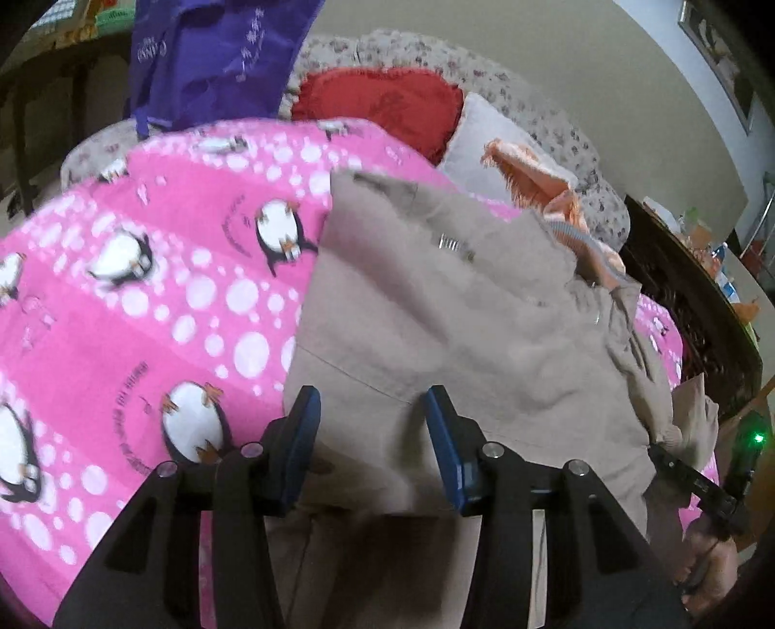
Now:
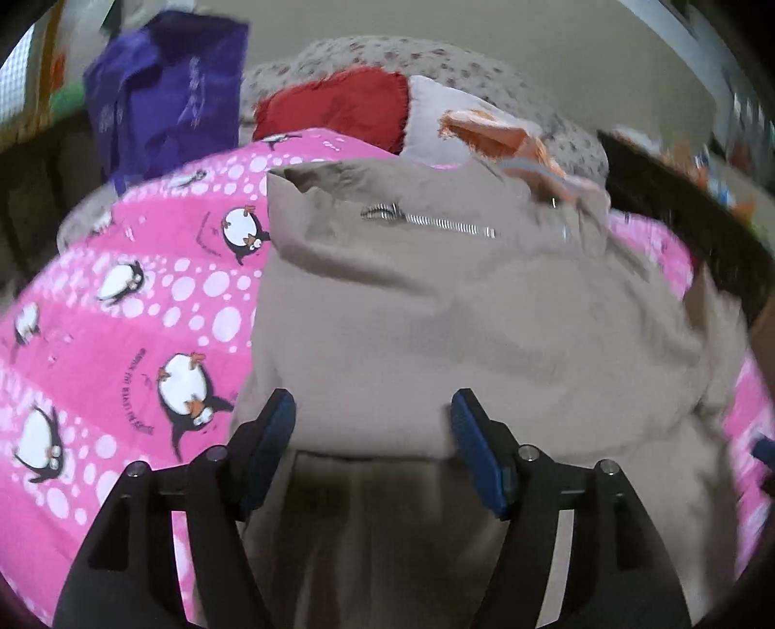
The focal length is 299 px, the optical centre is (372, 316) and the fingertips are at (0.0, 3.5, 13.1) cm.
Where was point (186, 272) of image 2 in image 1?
[206, 269]
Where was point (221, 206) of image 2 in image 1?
[260, 193]
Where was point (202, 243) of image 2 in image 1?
[229, 234]
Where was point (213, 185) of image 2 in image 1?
[254, 163]
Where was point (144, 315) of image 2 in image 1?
[148, 317]
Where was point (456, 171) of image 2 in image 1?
[517, 224]
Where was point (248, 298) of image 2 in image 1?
[280, 325]
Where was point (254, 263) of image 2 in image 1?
[289, 278]
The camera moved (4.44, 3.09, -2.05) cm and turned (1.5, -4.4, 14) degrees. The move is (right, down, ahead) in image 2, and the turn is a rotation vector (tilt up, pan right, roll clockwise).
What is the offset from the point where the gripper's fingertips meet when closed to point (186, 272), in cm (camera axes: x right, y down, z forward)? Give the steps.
Match in image 1: (206, 269)
Lens distortion: too large to triangulate
Depth ≈ 18.0 cm
Right of the camera ≈ -13.1 cm
Down from the camera ≈ -3.1 cm
From the fingertips = (right, down, depth) - fingertips = (-13.1, -3.1, 18.0) - (0.0, 3.5, 13.1) = (-13.1, -6.6, 4.9) cm
Between the fingers? no
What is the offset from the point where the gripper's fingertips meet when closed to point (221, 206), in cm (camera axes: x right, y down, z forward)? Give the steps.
Match in image 1: (260, 193)
Lens distortion: too large to triangulate
Depth ≈ 21.9 cm
Right of the camera ≈ -12.9 cm
Down from the camera ≈ -9.4 cm
From the fingertips = (right, down, depth) - fingertips = (-12.9, -9.4, 21.9) - (0.0, 3.5, 13.1) = (-12.9, -12.9, 8.8) cm
Between the fingers? no
